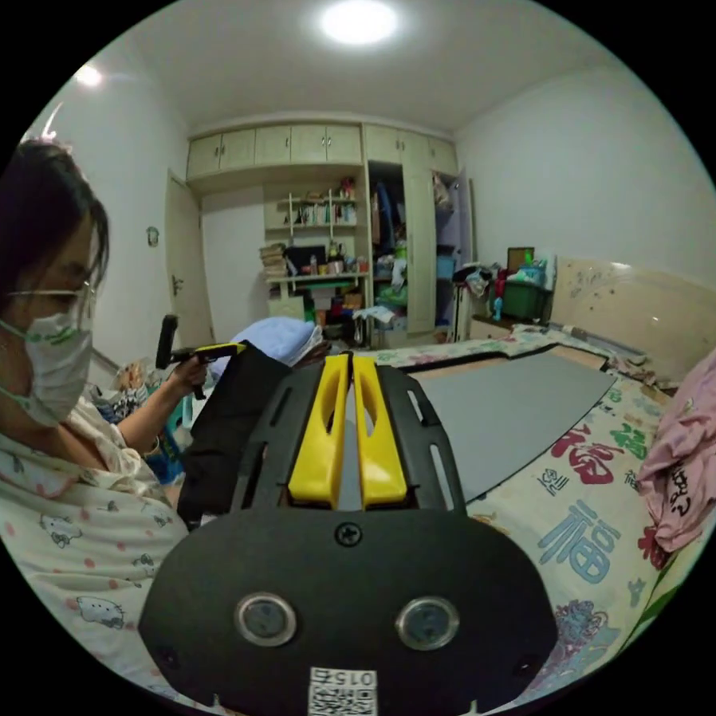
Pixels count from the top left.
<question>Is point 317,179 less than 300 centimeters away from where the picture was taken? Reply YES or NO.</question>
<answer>NO</answer>
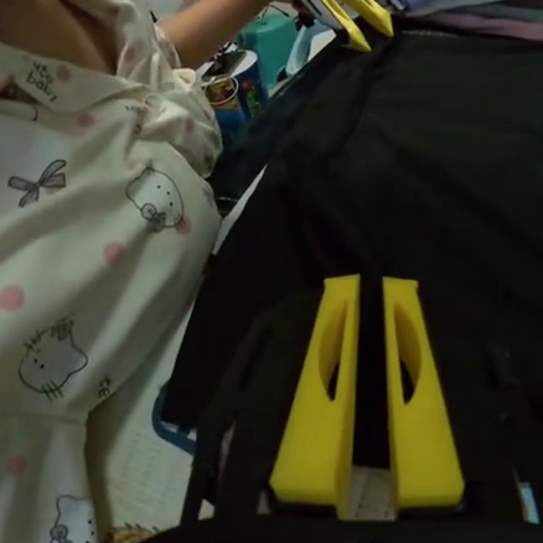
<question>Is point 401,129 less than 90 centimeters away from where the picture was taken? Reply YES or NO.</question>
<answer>YES</answer>
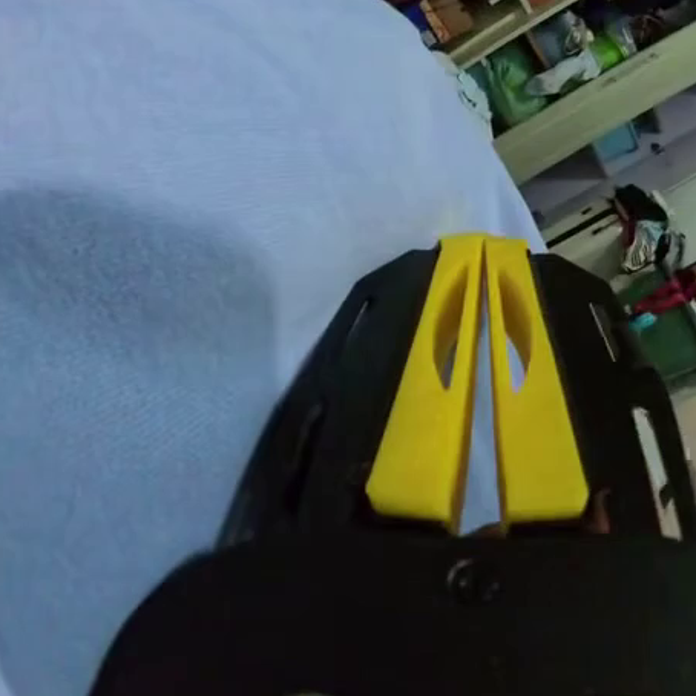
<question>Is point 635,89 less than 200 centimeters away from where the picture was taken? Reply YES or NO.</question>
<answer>NO</answer>
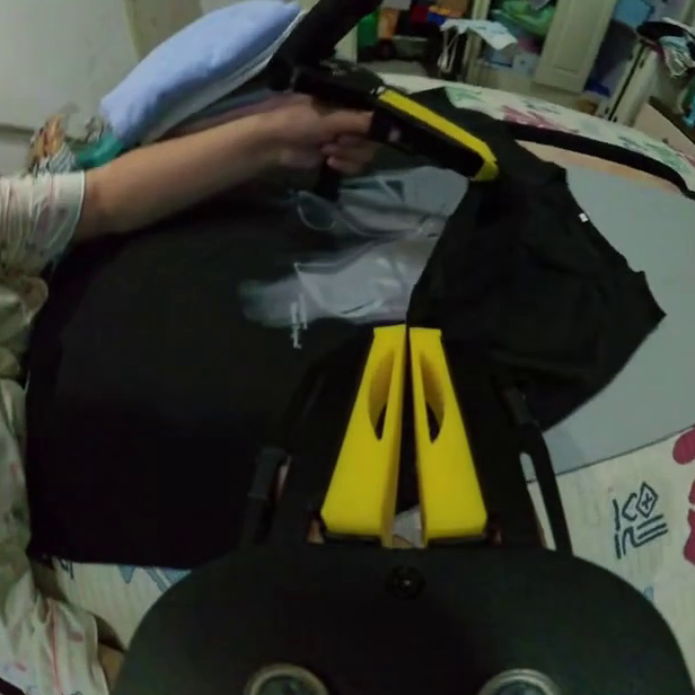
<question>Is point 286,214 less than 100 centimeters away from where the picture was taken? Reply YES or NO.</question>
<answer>YES</answer>
